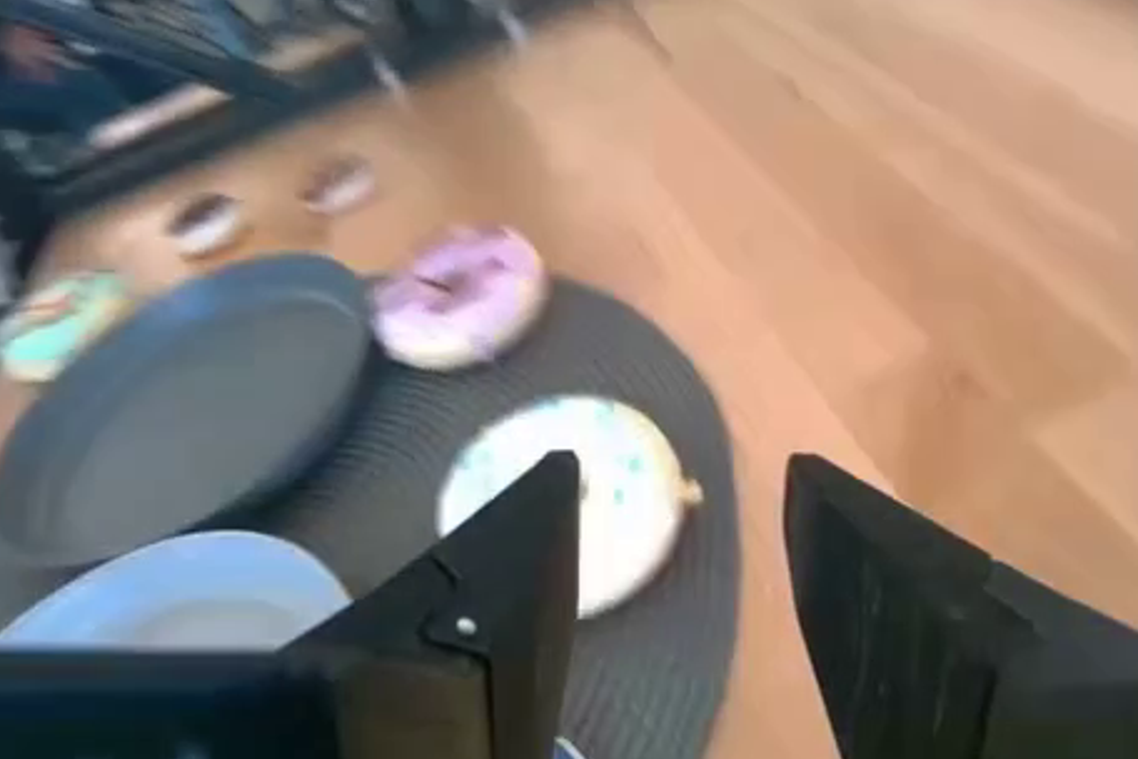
### will need to grip the mini donut at (460, 303), how wide is it
Report lengths in millimetres. Roughly is fine. Write numbers in words.
Seventy-eight millimetres.

